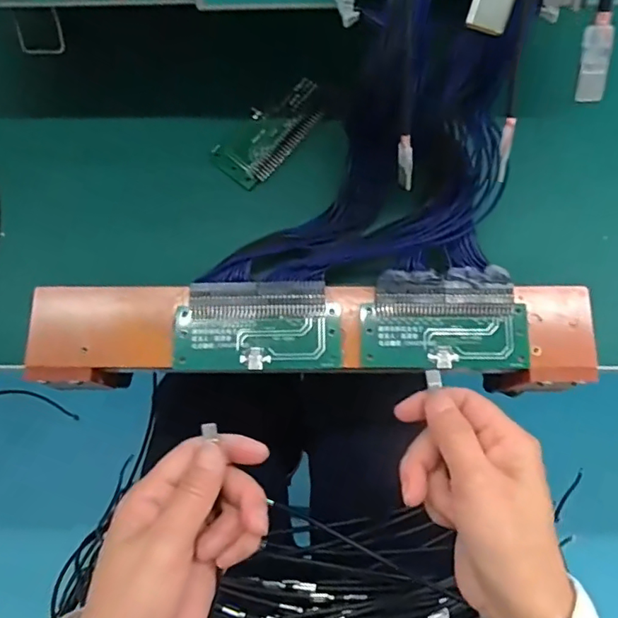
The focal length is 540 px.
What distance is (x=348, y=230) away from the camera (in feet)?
1.109

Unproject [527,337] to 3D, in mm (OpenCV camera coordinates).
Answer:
(129, 17, 316)

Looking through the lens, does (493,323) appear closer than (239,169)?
Yes

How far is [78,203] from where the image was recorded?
0.391 m

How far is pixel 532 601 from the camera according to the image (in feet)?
0.826

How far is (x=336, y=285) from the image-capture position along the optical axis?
323mm

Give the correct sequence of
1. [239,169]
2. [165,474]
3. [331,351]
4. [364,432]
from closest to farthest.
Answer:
[165,474] → [331,351] → [239,169] → [364,432]

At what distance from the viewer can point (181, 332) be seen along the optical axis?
12.46 inches

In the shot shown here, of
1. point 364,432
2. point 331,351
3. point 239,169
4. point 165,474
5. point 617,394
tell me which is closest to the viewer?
point 165,474

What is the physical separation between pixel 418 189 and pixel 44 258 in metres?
0.264

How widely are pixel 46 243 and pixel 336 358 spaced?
0.224 meters

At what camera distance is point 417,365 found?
316mm

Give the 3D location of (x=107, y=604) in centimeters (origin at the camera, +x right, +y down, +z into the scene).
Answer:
(-9.1, 13.3, 24.2)

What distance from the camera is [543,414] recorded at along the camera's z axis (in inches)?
66.67

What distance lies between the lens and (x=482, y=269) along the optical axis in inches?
12.60

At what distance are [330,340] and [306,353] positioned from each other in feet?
0.054

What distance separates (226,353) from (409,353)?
0.108 metres

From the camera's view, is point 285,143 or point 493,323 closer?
point 493,323

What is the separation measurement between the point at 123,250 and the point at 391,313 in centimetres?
24.3

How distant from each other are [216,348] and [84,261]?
168 millimetres

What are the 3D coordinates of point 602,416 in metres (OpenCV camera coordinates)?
(0.906, 0.331, 1.659)

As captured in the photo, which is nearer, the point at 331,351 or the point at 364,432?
the point at 331,351

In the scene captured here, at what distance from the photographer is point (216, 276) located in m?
0.325
